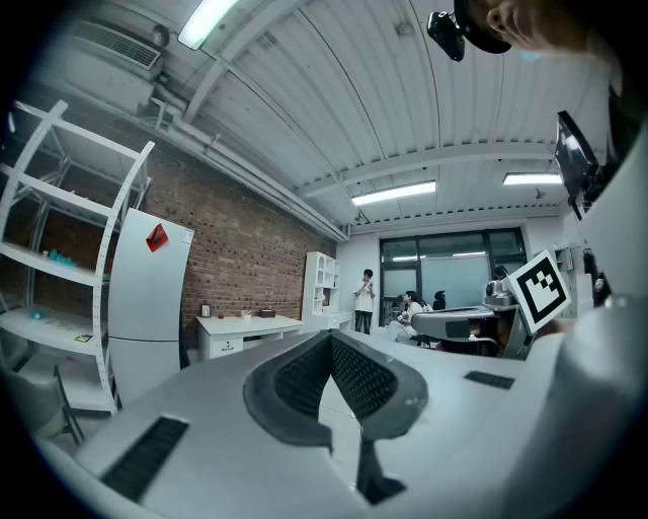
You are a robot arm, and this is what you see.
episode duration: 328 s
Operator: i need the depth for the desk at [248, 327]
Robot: 1.37 meters
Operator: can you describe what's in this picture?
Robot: A wide fisheye view from a gripper with black textured fingers, showing a room with a brick wall, white shelving, a fridge, desks and a few people near the windows at the back.
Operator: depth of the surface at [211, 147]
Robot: 1.20 meters
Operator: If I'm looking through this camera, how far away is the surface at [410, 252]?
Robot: 3.32 meters
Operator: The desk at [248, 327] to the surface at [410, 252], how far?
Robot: 3.48 meters
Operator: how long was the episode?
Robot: 328 s
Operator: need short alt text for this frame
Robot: Fisheye gripper view of a brick-walled workspace
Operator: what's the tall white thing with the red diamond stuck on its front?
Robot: a refrigerator
